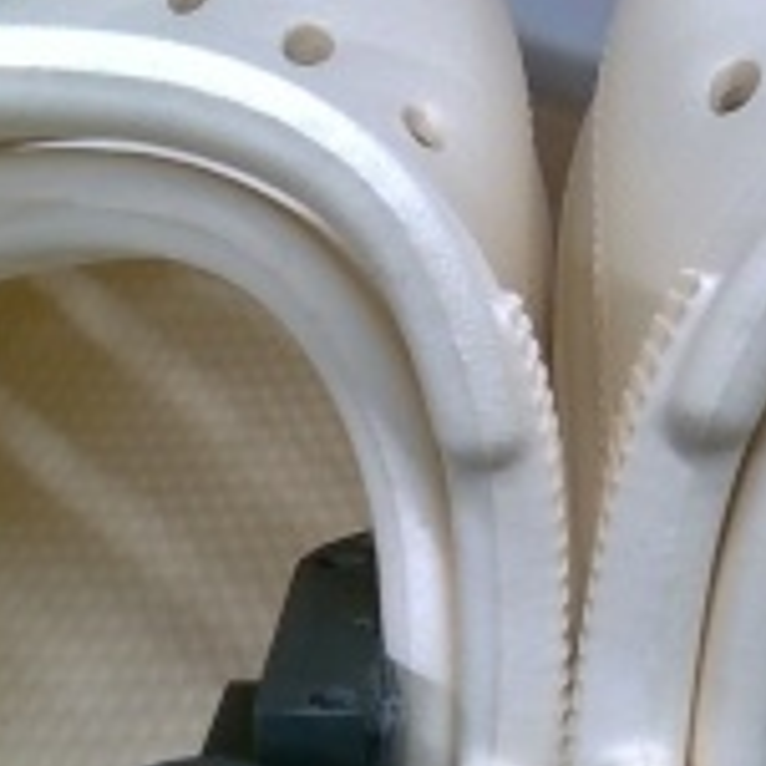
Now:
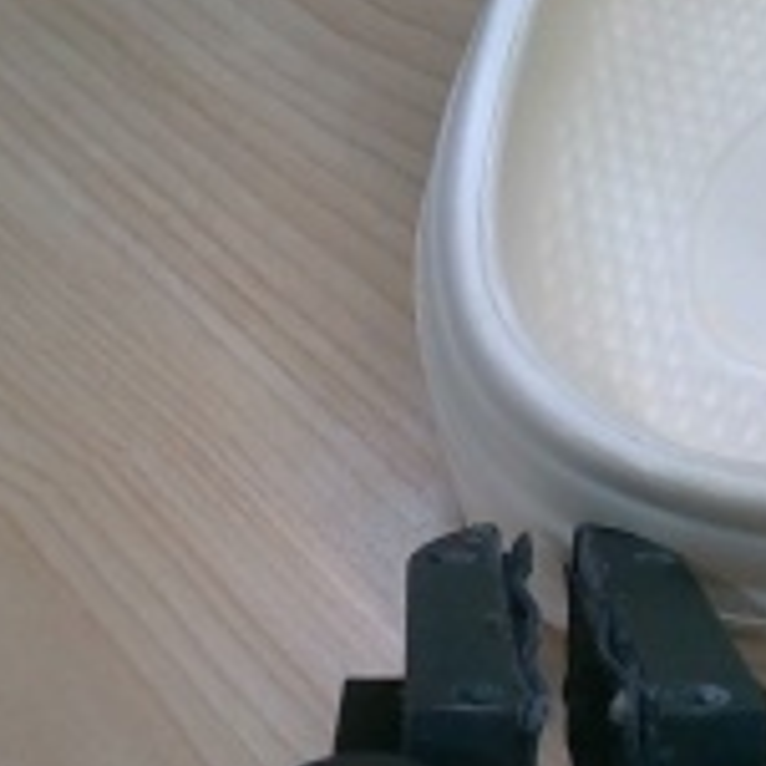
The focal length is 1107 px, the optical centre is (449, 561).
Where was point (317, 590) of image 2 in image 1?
out of view
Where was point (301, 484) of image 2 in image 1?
hidden
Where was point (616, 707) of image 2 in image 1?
on the gripper
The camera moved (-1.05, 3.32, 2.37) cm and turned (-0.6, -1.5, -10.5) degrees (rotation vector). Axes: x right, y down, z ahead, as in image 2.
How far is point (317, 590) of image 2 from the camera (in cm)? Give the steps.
Match in image 1: out of view, so can't triangulate
Estimated depth ≈ 15.1 cm
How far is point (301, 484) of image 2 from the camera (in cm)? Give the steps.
Match in image 1: hidden, so can't triangulate
Estimated depth ≈ 15.8 cm
